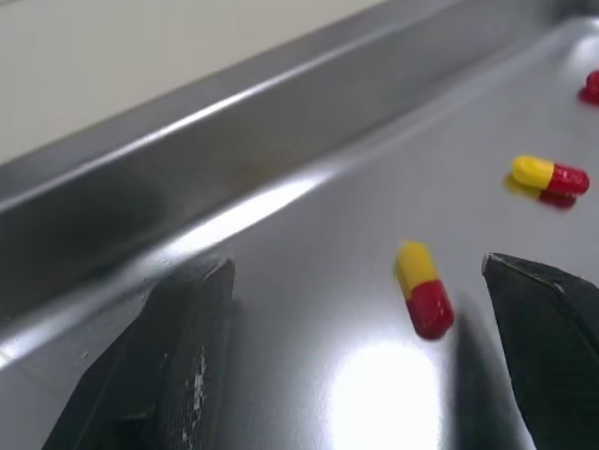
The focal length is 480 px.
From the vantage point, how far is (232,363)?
3.91 inches

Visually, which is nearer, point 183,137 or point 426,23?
point 183,137

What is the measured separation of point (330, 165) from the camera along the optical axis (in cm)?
13.1

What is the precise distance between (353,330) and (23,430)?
0.067 m

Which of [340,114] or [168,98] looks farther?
[340,114]

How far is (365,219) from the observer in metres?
0.121

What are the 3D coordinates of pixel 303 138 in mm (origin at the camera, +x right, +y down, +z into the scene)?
(1, -23, 126)

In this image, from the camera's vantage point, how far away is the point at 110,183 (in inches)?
3.98

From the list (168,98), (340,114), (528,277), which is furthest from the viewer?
(340,114)

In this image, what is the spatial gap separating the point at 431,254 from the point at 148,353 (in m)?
0.073

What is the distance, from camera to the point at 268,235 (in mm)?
118

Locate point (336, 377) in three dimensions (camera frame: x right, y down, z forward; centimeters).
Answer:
(0.8, 3.2, 9.8)

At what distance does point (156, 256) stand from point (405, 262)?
0.191 feet

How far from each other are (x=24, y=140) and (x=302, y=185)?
7.8cm

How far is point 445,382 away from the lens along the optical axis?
0.097 metres

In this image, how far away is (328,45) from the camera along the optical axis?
123mm

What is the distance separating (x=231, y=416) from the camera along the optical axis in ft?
0.306

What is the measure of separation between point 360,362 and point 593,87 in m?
0.119

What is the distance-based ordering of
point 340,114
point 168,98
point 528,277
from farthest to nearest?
1. point 340,114
2. point 168,98
3. point 528,277

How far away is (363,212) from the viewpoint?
0.402 ft

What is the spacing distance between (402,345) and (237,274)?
0.133 ft

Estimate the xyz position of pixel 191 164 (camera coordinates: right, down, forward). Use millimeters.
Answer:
(-25, -14, 110)

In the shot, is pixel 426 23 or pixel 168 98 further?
pixel 426 23
